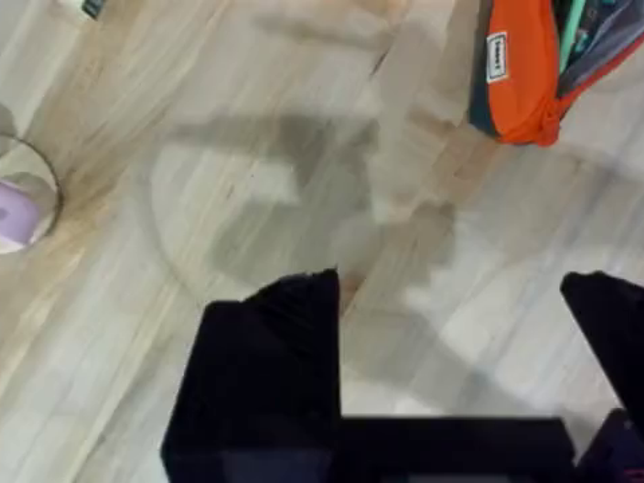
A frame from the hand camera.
depth at the point at 511,27: 386 millimeters
estimated depth of the point at 405,152: 445 millimeters
camera-to-point at 126,401 distance: 453 millimeters
range to the point at 328,98: 438 millimeters
the point at 285,94 depth estimate: 435 millimeters
the point at 332,260 camera depth: 450 millimeters
the point at 511,232 depth from viewpoint: 457 millimeters
